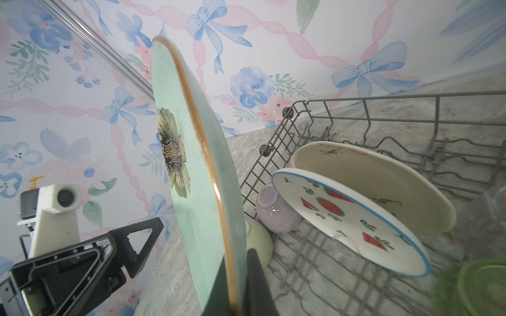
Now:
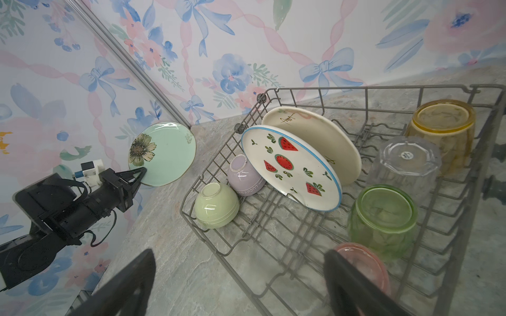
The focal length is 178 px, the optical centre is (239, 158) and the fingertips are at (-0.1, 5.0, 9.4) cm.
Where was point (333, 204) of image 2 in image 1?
[414, 271]
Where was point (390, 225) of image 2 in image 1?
out of view
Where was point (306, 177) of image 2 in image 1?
[364, 228]
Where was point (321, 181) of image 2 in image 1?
[388, 239]
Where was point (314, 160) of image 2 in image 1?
[380, 219]
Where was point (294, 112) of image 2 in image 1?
[341, 147]
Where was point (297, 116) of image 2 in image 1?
[345, 150]
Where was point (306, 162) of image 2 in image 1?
[366, 217]
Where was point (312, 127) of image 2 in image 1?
[367, 163]
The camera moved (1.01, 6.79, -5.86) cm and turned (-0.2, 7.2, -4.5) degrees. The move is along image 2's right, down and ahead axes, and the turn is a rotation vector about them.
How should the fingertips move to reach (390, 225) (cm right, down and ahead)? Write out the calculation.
Same point in image 1: out of view, so can't triangulate
Depth by eye ≈ 21.5 cm
Right of the camera ≈ 18.4 cm
Down from the camera ≈ 7.7 cm
From the fingertips = (right, down, depth) - fingertips = (18.4, 7.7, 21.5) - (-0.1, 5.0, 9.4) = (18.5, 2.7, 12.1) cm
If I closed now, would that point be between the fingertips? no
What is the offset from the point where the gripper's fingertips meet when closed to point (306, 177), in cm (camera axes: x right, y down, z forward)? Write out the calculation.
Same point in image 1: (364, 228)
Lens distortion: small
With the camera's turn undone = (364, 228) rotated by (0.2, -7.2, 4.5) degrees = (328, 230)
Parallax in y = 230 - 177 = 53 px
Pixels from centre = 230 - 158 = 72 px
Depth = (focal length × move down - pixels from centre × move ahead) / parallax = (178 × 6.79 - 72 × (-5.86)) / 53 = (1208.62 - (-421.92)) / 53 = 1630.54 / 53 = 30.8 cm
Right of the camera ≈ 11.7 cm
Down from the camera ≈ 3.1 cm
From the fingertips = (right, down, depth) - fingertips = (11.7, 3.1, 30.8) - (-0.1, 5.0, 9.4) = (11.8, -1.9, 21.4) cm
If I closed now, would that point be between the fingertips? no
